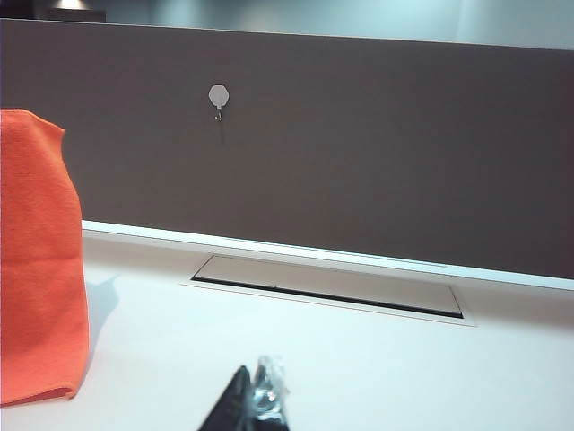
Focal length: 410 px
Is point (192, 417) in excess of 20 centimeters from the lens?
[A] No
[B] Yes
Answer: [B]
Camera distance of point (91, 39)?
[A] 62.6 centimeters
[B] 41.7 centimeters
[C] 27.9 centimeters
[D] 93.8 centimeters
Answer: [A]
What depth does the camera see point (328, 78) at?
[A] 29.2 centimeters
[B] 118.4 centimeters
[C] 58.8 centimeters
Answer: [C]
